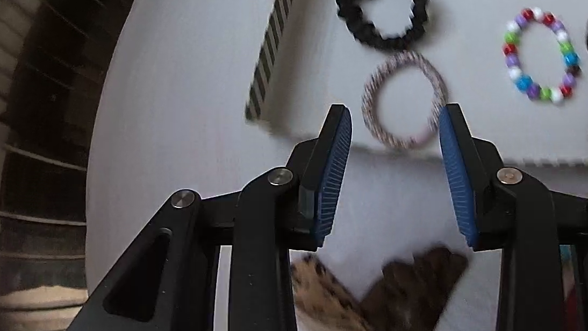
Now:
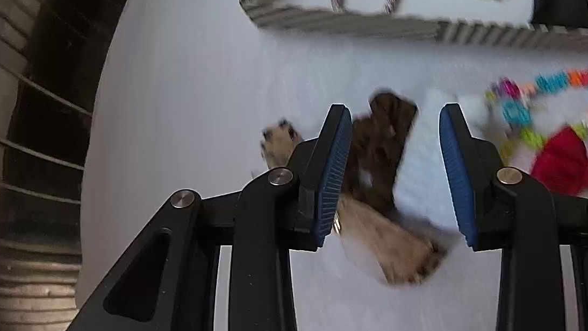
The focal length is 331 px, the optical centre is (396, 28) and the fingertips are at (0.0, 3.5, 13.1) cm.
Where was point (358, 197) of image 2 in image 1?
out of view
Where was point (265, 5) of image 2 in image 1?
[277, 125]
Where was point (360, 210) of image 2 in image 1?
out of view
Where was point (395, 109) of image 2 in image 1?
[444, 267]
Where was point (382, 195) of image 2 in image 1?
out of view
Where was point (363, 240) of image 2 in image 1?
out of view
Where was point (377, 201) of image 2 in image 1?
out of view
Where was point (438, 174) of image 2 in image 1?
[485, 330]
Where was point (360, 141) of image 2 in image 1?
[401, 289]
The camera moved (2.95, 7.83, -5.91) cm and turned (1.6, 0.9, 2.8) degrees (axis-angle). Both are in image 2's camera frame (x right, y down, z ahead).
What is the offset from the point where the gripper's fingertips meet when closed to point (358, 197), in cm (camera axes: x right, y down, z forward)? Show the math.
Same point in image 1: out of view, so can't triangulate
Estimated depth: about 17.9 cm
Right of the camera: about -2.2 cm
Down from the camera: about 10.1 cm
Offset = (right, down, depth) - fingertips = (-2.2, 10.1, 17.9) - (0.0, 3.5, 13.1) = (-2.2, 6.6, 4.8) cm
Would the fingertips close on that exact spot? no
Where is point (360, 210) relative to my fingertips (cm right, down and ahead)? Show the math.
Same point in image 1: out of view, so can't triangulate
Estimated depth: about 16.9 cm
Right of the camera: about -2.1 cm
Down from the camera: about 10.4 cm
Offset = (right, down, depth) - fingertips = (-2.1, 10.4, 16.9) - (0.0, 3.5, 13.1) = (-2.1, 6.9, 3.8) cm
Would the fingertips close on that exact spot? no
